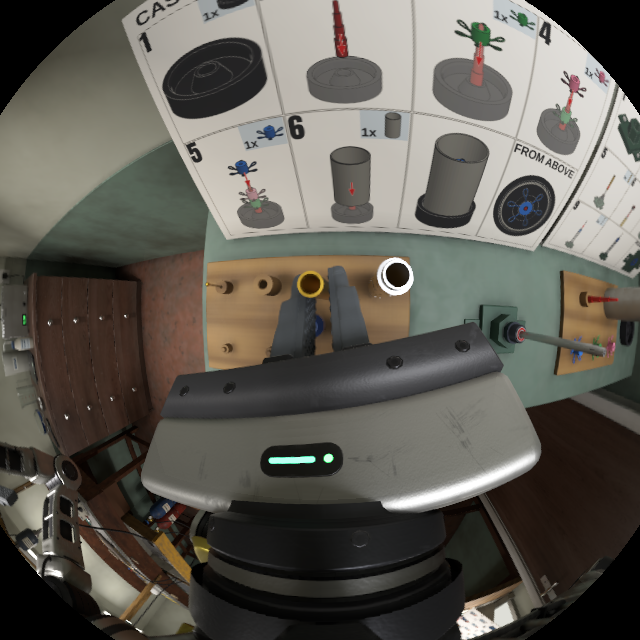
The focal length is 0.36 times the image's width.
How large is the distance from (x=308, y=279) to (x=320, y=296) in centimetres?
1.1

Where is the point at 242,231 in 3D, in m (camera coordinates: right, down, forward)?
(-0.094, -0.108, 0.254)

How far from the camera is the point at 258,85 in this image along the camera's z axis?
10.3cm

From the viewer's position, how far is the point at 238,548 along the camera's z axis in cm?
2.4

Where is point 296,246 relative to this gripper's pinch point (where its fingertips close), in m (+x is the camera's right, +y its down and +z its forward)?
(-0.029, -0.062, 0.110)

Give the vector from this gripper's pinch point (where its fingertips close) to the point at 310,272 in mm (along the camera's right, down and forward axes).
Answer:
(-5, 3, -46)

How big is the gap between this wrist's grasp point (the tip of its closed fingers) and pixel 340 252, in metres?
0.12

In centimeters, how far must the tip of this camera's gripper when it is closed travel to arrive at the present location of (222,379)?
9.8

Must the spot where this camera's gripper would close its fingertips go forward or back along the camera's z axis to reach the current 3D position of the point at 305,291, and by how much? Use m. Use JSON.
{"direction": "back", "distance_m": 0.044}

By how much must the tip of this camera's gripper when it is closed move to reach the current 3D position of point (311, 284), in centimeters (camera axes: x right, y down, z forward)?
(-0.6, 0.5, -2.2)

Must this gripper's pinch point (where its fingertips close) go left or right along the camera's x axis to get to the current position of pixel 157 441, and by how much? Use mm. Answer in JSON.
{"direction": "left", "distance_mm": 53}

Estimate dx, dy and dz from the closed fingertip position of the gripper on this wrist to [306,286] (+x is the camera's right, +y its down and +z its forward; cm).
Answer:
(-0.8, 0.7, -3.4)

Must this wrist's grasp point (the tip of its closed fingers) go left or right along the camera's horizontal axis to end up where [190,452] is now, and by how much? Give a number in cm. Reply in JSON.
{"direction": "left", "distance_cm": 3.7}

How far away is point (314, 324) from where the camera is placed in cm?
12.8

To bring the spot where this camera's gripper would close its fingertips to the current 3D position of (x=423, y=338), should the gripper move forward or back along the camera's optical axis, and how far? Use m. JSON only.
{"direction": "back", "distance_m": 0.088}

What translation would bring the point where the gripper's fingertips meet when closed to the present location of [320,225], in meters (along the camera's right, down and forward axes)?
(0.000, -0.081, 0.090)

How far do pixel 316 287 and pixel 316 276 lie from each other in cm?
4.2

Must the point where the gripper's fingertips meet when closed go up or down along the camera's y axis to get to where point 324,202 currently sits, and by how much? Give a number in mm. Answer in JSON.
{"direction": "up", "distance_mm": 95}

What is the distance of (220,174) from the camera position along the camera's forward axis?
0.18m
